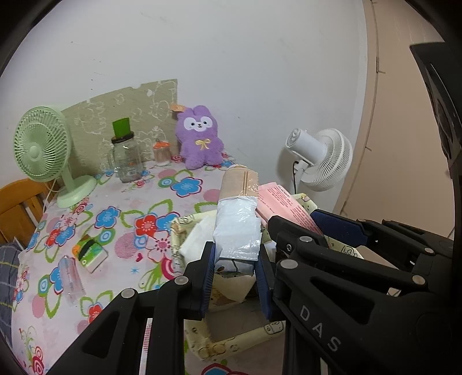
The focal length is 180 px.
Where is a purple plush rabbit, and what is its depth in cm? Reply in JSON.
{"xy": [201, 141], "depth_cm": 50.0}
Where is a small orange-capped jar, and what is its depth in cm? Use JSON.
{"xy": [162, 151], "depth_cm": 51.8}
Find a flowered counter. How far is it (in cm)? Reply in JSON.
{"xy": [115, 231], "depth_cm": 31.3}
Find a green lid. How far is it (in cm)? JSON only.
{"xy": [121, 128], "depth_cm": 38.5}
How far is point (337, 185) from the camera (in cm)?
110.9
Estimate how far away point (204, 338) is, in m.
0.11
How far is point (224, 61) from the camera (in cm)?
48.1
